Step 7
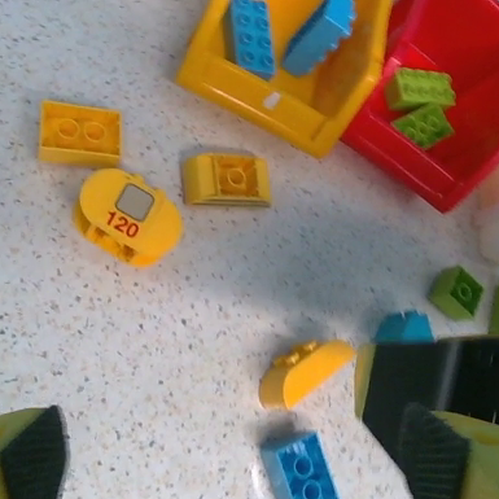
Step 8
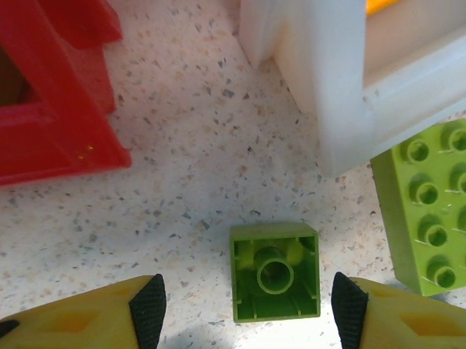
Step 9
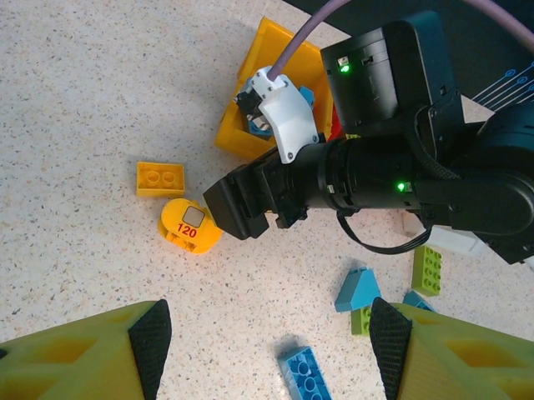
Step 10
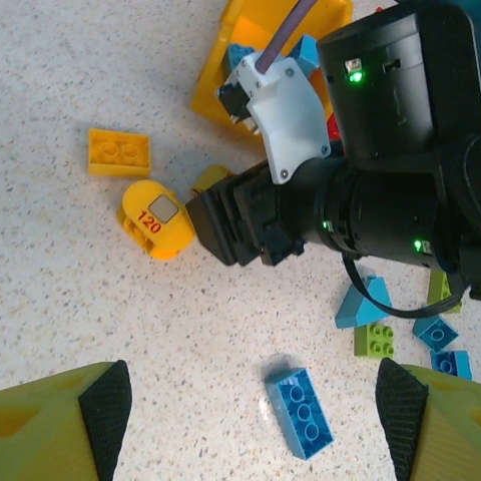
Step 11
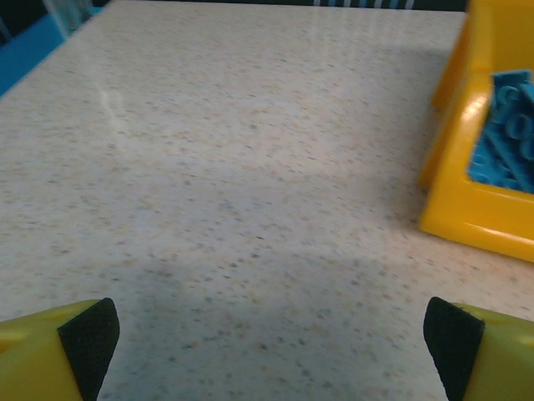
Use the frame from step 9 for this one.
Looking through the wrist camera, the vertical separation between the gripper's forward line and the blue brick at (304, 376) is 0.23 m down.
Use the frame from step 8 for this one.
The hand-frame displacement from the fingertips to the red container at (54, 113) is 0.05 m to the left, 0.05 m up and 0.01 m forward.
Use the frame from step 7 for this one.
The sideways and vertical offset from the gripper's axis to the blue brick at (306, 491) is 0.04 m to the right and 0.20 m down.
